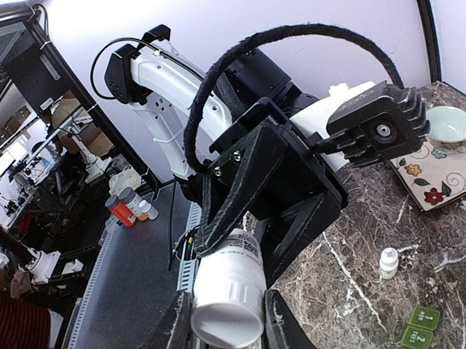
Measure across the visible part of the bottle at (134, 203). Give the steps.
True span: about 11.1 cm
Opposite edges: (122, 190), (147, 217)
Span in pixels = sqrt((147 - 122)^2 + (217 - 190)^2) = 37 px
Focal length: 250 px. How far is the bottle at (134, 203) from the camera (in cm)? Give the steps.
Depth = focal length * true span / span in pixels = 250 * 11.1 / 37 = 75.0 cm
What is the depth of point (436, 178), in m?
0.349
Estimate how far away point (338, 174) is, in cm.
50.6
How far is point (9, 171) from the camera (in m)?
2.415
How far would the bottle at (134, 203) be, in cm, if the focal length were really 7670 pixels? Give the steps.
Depth = focal length * true span / span in pixels = 7670 * 11.1 / 37 = 2301.0 cm
